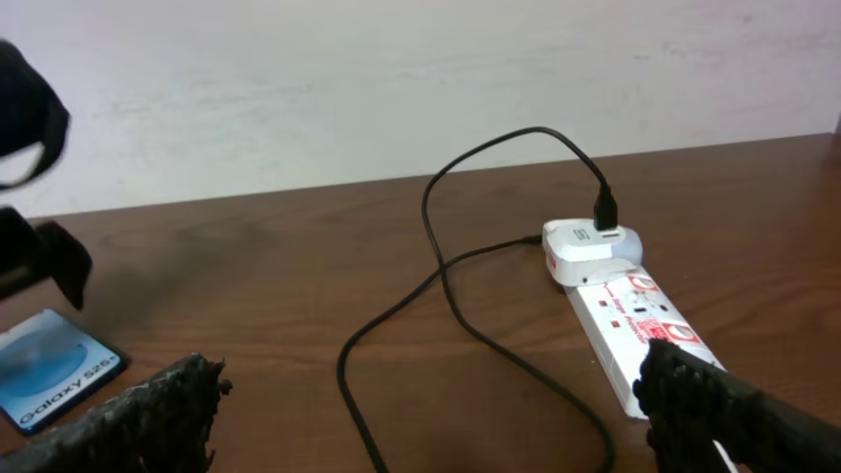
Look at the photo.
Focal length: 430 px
If you want to line up with the white adapter at (591, 255), is it a left or a right move? Answer in a sentence.
The side of the gripper that the white adapter at (591, 255) is on is the right.

Relative to my gripper, is the phone on the left or the right? Answer in a sentence.
With respect to the fingers, the phone is located on the left.

